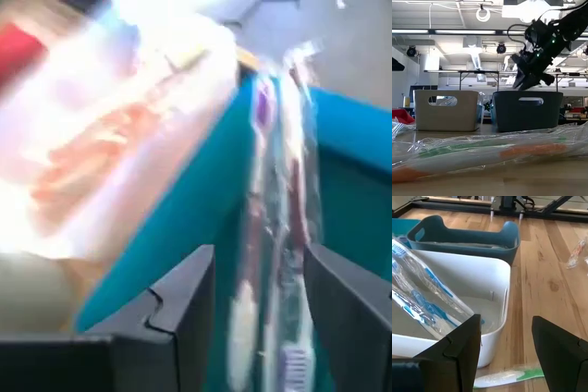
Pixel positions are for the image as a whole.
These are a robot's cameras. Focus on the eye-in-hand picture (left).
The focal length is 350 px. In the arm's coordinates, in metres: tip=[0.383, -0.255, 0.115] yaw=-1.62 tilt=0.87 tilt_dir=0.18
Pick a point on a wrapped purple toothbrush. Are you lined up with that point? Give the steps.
Wrapped purple toothbrush: pixel (273, 185)
Where the gripper would land if lowered vertically: (295, 306)
Offset right in the image ≈ -0.005 m
Offset up in the image ≈ 0.063 m
Image right, in the arm's axes = (cos(yaw), sin(yaw)) = (cos(-1.62), sin(-1.62)) = (-0.049, -0.999)
Image up, in the arm's axes = (-sin(yaw), cos(yaw)) = (0.999, -0.049)
Move = offset right * image right + offset up * image up = -0.005 * (-0.049, -0.999) + 0.063 * (0.999, -0.049) = (0.063, 0.002) m
Target = tip + move = (0.383, -0.255) + (0.063, 0.002) = (0.446, -0.253) m
Distance to move = sqrt(0.063^2 + 0.002^2) = 0.063 m
Lined up (within 0.02 m)? 0.063 >= 0.02, so no
